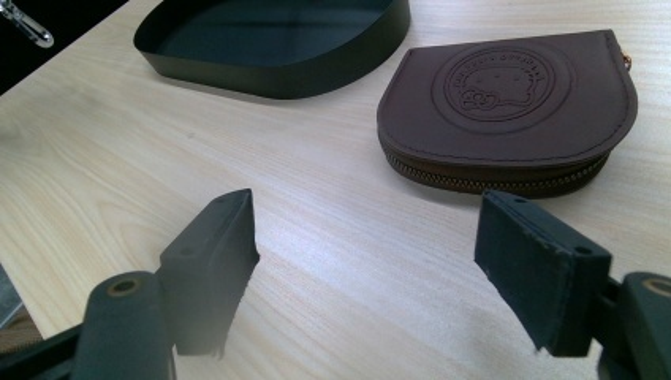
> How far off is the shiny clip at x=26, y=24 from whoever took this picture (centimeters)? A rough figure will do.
About 32 centimeters.
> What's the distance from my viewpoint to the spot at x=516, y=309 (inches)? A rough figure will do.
It's 3 inches away.
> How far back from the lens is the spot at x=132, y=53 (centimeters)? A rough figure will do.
41 centimeters.
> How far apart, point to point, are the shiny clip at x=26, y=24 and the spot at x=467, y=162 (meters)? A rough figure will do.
Roughly 0.41 meters.
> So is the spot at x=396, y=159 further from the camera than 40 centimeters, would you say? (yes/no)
no
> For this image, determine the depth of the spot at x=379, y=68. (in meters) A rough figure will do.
Roughly 0.24 meters.
